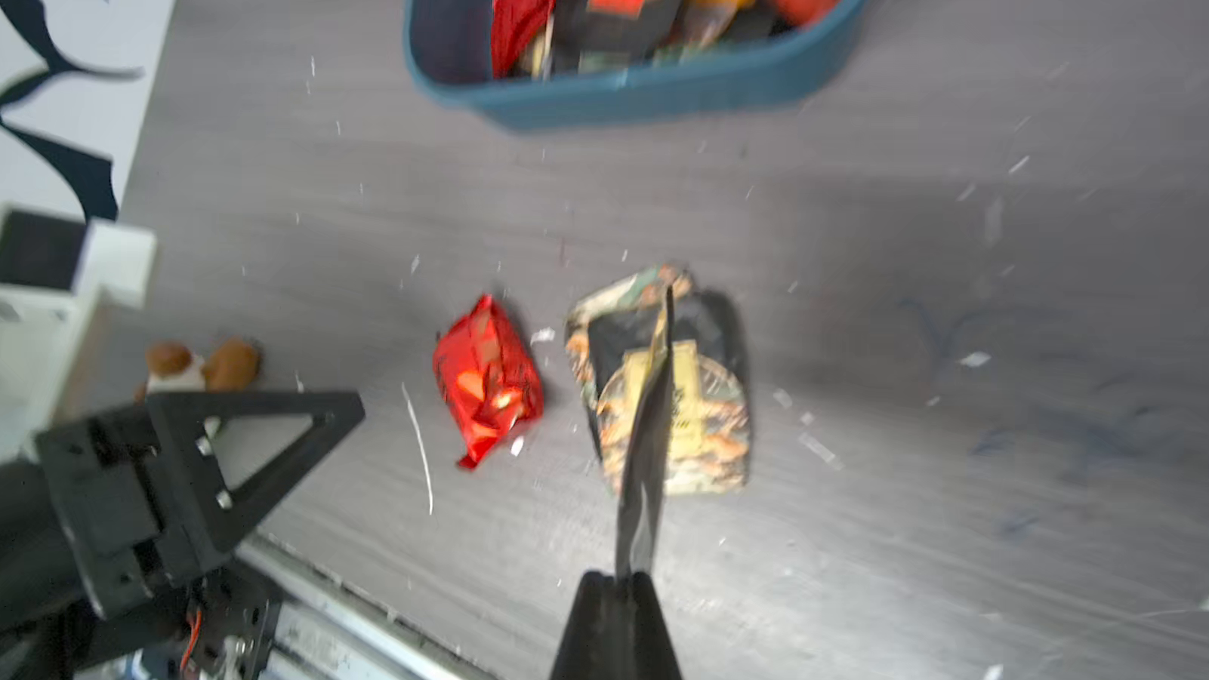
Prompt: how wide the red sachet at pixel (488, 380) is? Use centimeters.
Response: 5.1

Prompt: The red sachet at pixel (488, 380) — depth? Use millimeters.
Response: 270

